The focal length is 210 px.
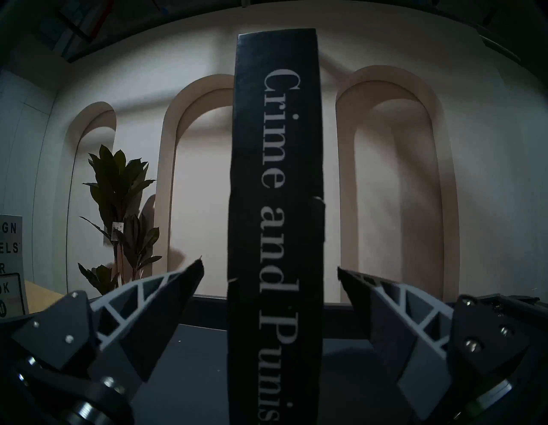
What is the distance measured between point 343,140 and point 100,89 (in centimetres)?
233.3

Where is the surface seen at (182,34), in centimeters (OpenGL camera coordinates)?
(-80.3, 163.0, -160.6)

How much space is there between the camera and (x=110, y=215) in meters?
1.266

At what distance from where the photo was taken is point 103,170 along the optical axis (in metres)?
1.197

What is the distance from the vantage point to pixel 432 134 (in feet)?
4.660

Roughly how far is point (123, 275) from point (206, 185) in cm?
87.7

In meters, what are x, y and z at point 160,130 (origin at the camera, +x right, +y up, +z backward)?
(-0.857, 0.641, -1.518)

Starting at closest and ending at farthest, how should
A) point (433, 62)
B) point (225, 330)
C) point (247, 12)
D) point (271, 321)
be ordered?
point (271, 321) < point (225, 330) < point (433, 62) < point (247, 12)

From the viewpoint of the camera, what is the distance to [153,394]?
0.580ft

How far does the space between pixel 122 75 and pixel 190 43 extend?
726 mm

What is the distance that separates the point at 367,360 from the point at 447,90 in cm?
190.0

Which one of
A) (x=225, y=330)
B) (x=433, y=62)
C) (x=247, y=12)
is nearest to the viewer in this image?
(x=225, y=330)

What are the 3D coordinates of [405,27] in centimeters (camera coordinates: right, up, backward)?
(111.6, 154.9, -133.6)

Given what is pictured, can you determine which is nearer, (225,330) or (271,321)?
(271,321)

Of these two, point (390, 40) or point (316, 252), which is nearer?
point (316, 252)

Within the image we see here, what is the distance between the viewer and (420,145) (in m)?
1.433

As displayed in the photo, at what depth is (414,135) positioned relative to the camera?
1447mm

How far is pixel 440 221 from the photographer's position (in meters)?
1.362

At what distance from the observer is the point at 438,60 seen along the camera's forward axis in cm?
127.6

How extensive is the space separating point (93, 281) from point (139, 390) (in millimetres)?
1481

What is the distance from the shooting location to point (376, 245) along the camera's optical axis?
1416 millimetres

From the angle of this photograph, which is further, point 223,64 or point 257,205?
point 223,64

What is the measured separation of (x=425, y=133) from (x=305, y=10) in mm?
1417
